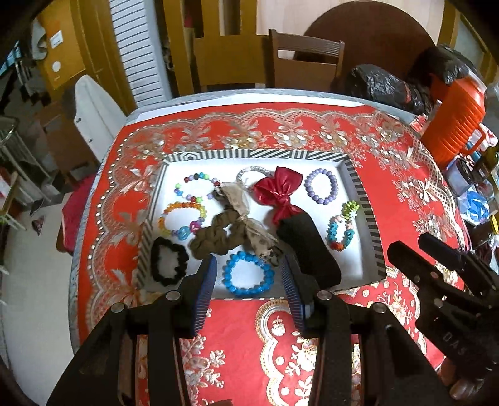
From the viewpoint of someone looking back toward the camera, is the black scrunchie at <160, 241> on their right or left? Right
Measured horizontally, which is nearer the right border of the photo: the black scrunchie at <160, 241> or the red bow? The red bow
